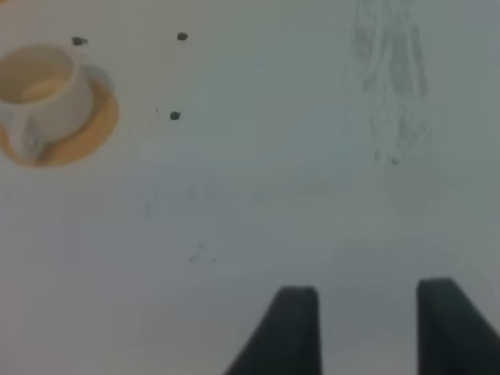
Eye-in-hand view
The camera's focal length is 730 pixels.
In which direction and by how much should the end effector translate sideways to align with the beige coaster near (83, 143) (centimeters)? left 15.3 centimeters
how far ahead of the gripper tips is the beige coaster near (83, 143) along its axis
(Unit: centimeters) 31.1 centimeters
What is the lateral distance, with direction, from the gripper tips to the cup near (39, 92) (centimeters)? left 18.5 centimeters
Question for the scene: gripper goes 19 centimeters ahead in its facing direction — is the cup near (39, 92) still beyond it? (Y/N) Y
